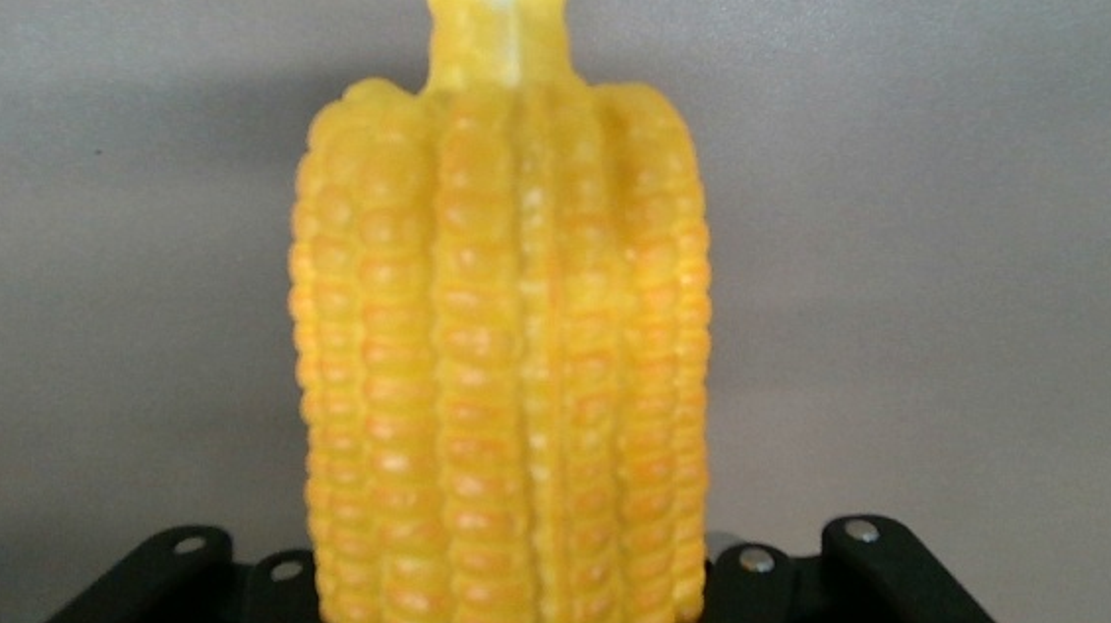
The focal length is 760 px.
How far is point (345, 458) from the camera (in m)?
0.098
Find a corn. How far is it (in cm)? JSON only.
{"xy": [500, 252], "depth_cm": 9.4}
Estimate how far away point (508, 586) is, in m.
0.094
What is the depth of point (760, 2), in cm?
21.8
